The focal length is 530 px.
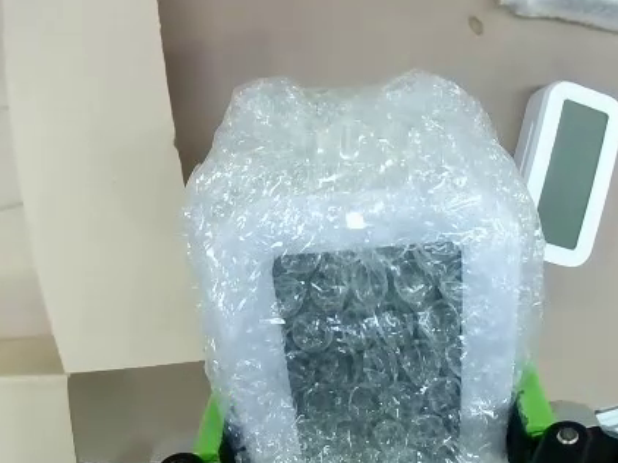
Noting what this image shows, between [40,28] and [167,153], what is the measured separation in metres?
0.13

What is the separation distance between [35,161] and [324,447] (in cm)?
27.9

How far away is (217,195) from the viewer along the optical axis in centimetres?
10.2

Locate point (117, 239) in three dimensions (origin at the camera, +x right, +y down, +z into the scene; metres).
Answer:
(-0.117, 0.005, 0.308)

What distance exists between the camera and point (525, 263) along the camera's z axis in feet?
0.33

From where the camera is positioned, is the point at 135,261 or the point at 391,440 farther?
the point at 135,261

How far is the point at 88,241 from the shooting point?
31.0 cm

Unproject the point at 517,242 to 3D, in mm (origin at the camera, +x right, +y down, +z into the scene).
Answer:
(41, 2, 99)

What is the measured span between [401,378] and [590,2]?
1.056ft

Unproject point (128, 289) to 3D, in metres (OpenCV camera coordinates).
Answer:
(-0.112, 0.035, 0.313)

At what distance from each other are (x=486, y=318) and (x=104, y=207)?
0.856 feet

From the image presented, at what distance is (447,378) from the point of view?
0.11 meters

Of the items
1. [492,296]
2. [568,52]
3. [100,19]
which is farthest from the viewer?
[568,52]

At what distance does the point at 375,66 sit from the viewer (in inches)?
14.29

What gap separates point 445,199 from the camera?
0.10 m

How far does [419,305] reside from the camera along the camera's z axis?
0.335 feet

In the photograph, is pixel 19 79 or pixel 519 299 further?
pixel 19 79

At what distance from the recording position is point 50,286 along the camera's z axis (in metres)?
0.31

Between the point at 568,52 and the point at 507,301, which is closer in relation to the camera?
the point at 507,301

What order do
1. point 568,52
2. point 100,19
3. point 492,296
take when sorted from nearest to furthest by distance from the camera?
1. point 492,296
2. point 100,19
3. point 568,52

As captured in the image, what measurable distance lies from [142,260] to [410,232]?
0.24 meters

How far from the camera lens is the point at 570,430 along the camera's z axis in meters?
0.10

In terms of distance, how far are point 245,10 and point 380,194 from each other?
1.013ft
